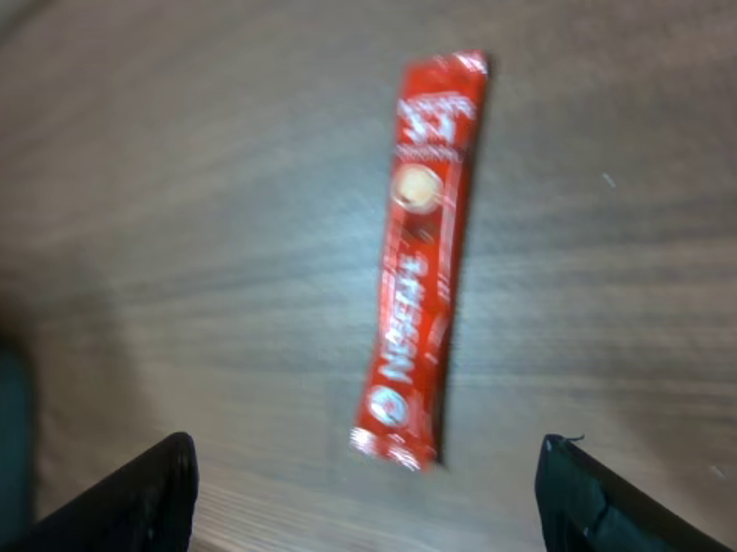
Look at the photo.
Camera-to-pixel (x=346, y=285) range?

22.0 cm

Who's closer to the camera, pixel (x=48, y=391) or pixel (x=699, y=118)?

pixel (x=699, y=118)

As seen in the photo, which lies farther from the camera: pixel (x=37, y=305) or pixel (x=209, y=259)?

pixel (x=37, y=305)

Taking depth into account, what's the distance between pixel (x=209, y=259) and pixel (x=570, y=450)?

23.0 cm

